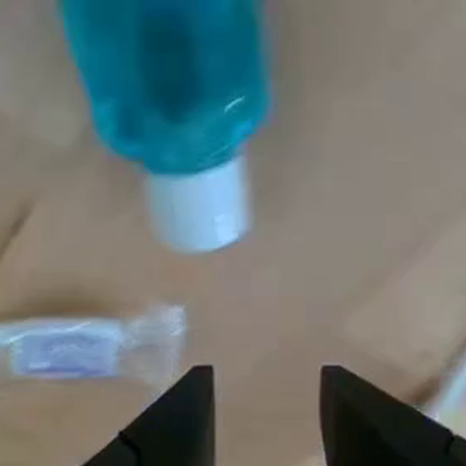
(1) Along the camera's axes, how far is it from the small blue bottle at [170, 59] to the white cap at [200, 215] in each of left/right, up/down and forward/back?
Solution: 0.2 inches to the right; 1.1 inches down; 0.7 inches forward.
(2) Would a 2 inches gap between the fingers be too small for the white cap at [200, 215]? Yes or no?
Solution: No.
